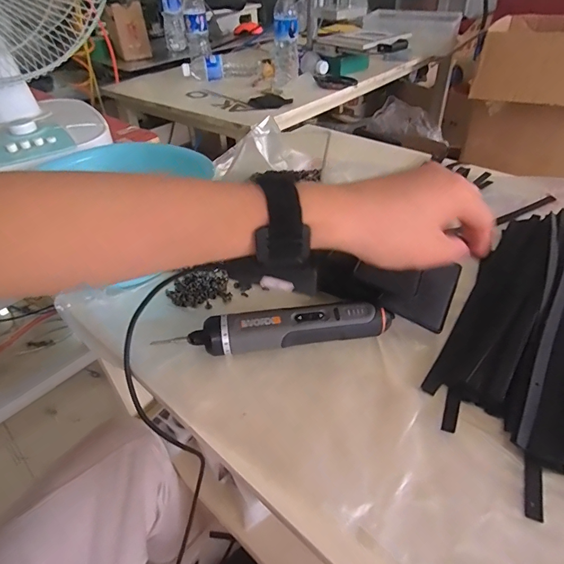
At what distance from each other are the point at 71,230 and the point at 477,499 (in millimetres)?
313

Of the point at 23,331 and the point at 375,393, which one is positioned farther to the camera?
the point at 23,331

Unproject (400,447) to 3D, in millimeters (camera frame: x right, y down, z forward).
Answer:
(89, 124, 302)

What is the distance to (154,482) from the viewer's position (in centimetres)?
59.9

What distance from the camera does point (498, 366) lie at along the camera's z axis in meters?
0.33

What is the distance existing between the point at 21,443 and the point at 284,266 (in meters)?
1.24

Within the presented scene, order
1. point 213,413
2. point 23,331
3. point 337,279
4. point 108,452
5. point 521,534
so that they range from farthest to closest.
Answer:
point 23,331, point 108,452, point 337,279, point 213,413, point 521,534

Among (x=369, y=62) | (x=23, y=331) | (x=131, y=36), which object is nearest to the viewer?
(x=369, y=62)

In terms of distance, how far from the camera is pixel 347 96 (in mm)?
1068

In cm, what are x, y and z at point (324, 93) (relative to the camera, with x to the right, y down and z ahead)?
(10.7, -47.6, 101.8)

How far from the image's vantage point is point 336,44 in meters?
1.10

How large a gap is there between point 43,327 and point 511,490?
5.302 feet

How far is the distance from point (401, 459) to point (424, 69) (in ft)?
7.14

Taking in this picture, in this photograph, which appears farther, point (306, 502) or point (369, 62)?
point (369, 62)

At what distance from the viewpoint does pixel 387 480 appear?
285 millimetres

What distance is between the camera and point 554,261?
41.0 cm

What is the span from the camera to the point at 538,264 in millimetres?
413

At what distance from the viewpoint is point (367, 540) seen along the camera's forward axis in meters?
0.26

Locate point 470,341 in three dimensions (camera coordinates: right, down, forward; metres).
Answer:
(0.170, 0.053, 0.364)

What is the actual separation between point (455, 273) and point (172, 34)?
4.592 ft

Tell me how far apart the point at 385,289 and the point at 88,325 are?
0.30 meters

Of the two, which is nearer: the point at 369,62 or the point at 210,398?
the point at 210,398

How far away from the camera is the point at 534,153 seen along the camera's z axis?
3.899ft
